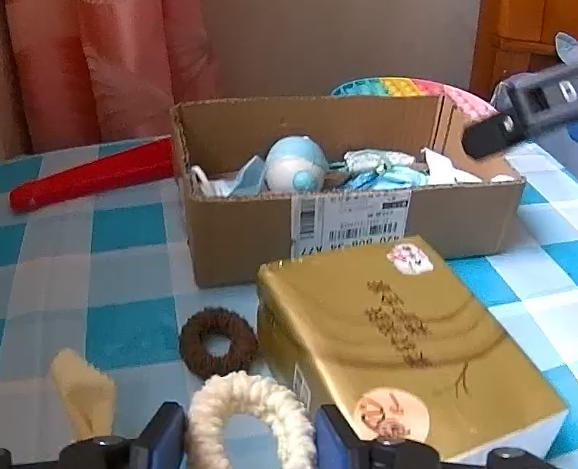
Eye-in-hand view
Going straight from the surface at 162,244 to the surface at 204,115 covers 10.7 centimetres.
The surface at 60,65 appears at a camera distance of 57.6 centimetres.
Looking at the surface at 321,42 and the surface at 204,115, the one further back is the surface at 321,42.
